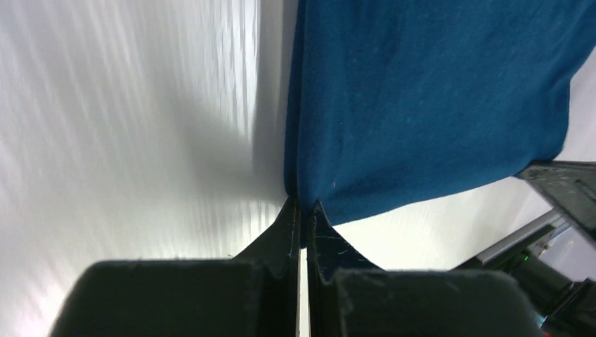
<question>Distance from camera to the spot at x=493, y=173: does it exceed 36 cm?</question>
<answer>no</answer>
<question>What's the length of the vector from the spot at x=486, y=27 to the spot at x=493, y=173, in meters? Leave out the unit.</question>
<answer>0.112</answer>
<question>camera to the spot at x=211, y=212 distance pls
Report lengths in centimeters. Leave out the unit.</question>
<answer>13.3</answer>
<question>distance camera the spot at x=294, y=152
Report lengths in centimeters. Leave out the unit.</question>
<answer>14.0</answer>
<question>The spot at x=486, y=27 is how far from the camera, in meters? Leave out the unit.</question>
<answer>0.166</answer>
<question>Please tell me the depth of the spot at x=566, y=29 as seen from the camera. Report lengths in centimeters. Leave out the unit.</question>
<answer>20.4</answer>
